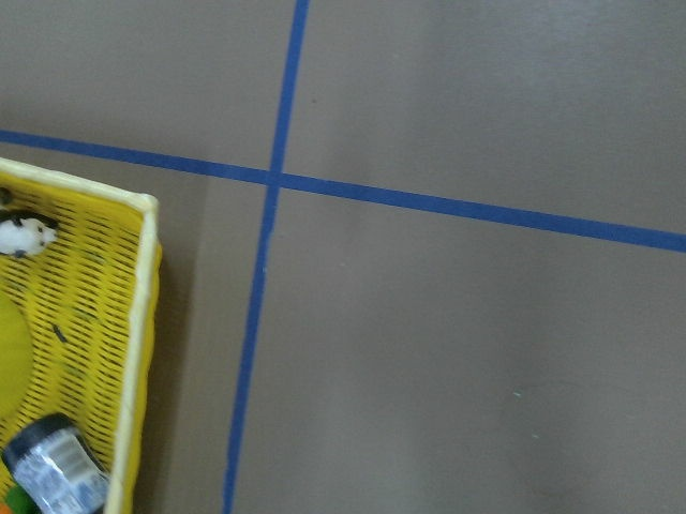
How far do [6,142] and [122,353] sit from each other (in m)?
0.205

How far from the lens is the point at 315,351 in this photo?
1.112 feet

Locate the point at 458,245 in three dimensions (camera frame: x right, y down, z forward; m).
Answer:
(0.073, -0.006, 0.315)

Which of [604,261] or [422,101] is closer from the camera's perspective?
[604,261]

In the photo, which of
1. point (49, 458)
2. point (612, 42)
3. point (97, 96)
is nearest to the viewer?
point (612, 42)

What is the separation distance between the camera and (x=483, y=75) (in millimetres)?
312

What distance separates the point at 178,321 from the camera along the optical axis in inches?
14.26

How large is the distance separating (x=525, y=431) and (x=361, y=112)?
229 millimetres

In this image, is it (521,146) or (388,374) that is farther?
(388,374)

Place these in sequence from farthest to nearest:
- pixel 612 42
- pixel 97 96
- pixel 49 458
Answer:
pixel 97 96
pixel 49 458
pixel 612 42

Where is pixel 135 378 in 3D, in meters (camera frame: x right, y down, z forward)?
(-0.133, 0.079, 0.317)

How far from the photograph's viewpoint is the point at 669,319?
0.286 meters

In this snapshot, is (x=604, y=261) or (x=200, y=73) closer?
(x=604, y=261)

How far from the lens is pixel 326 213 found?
337 mm

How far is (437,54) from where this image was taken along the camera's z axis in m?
0.319

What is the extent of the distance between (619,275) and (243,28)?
11.75 inches

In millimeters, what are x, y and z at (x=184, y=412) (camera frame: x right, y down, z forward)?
(-116, 116, 362)

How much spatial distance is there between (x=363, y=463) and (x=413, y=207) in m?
0.174

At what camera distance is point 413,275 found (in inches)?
12.71

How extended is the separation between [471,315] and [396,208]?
0.276 ft

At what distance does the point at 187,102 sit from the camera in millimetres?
364

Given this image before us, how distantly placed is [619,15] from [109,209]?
13.56 inches

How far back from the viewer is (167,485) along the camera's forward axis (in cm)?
36.7
